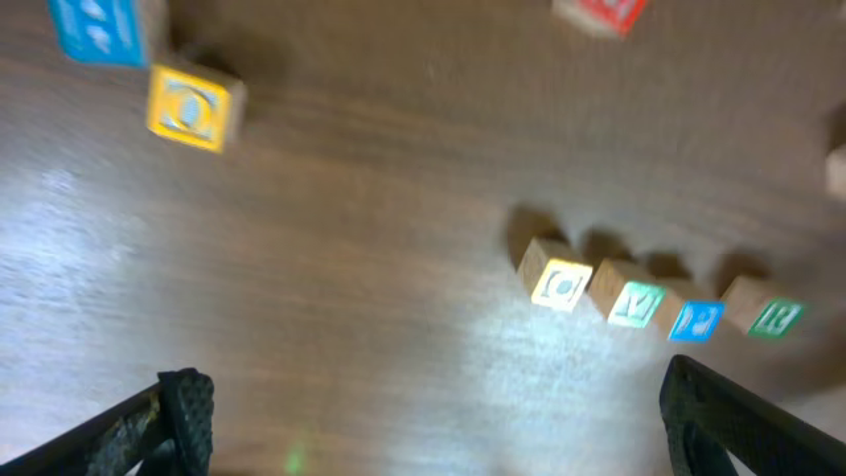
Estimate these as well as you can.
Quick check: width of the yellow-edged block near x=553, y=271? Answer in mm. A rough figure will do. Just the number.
41
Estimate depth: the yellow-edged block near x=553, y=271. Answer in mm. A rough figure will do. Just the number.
255
